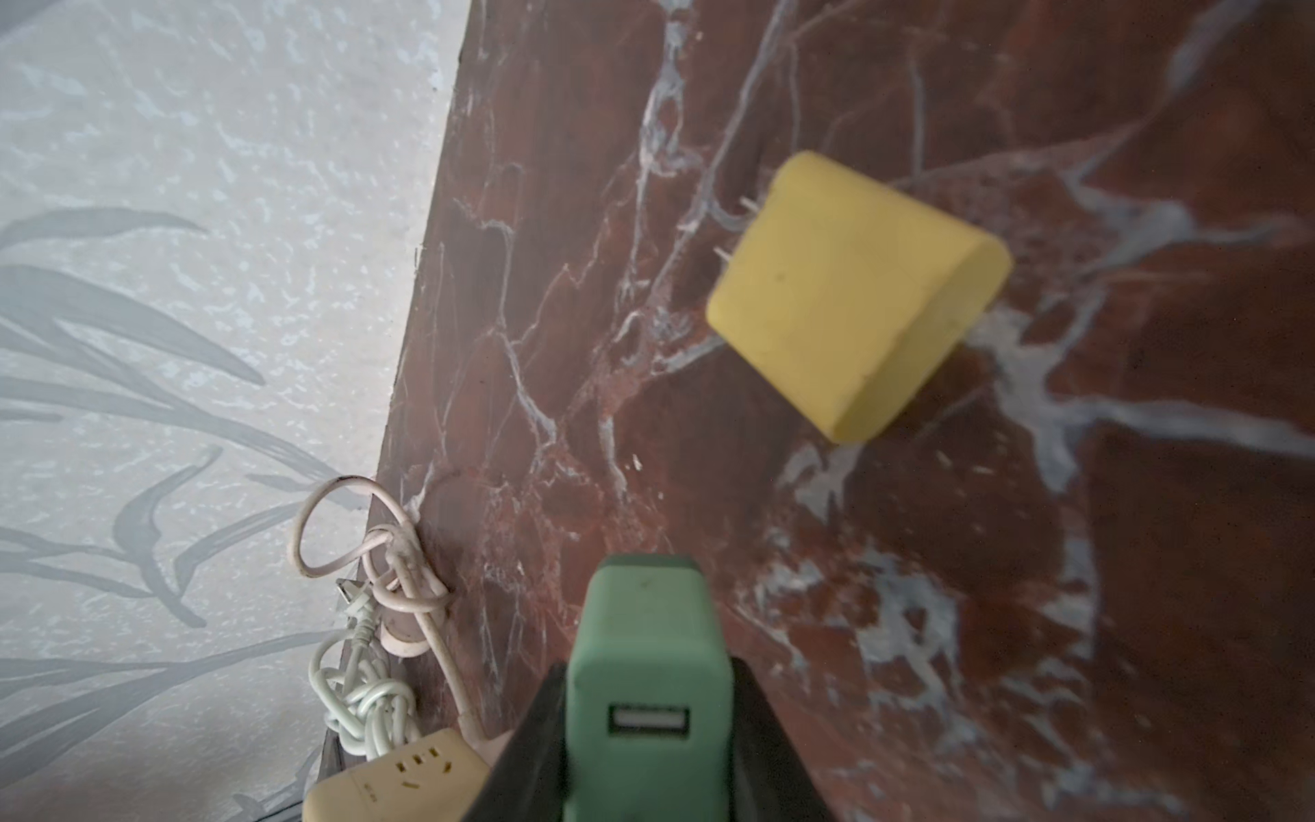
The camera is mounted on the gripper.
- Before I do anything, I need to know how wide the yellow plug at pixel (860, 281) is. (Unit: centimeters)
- Approx. 4.7 centimetres
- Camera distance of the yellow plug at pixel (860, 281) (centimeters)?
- Approx. 8.5 centimetres
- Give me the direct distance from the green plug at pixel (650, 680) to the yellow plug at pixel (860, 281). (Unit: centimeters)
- Approx. 7.3 centimetres
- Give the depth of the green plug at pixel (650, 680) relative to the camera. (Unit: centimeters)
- Approx. 7.0 centimetres
